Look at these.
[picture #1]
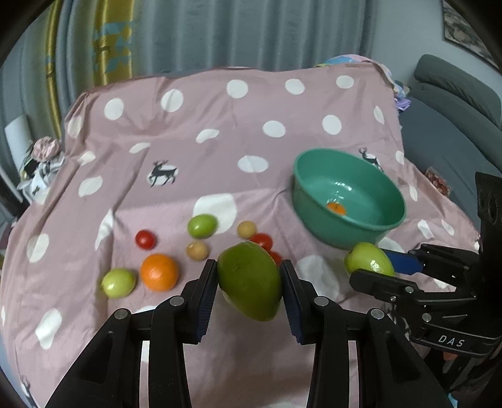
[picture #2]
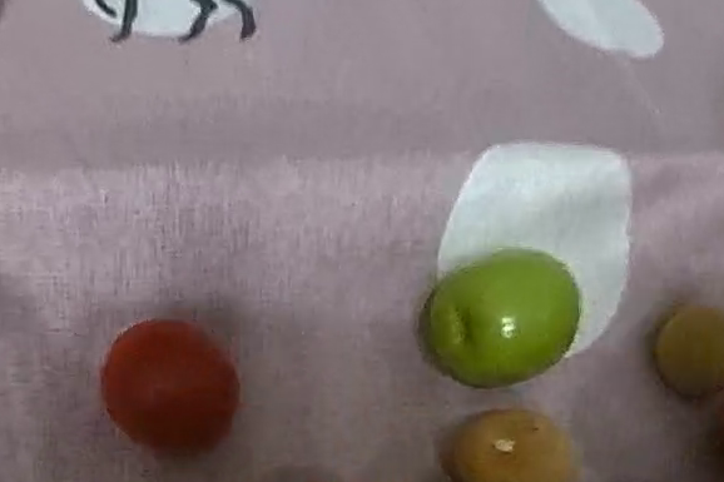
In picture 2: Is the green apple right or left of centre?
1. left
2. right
2
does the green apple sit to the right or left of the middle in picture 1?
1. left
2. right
1
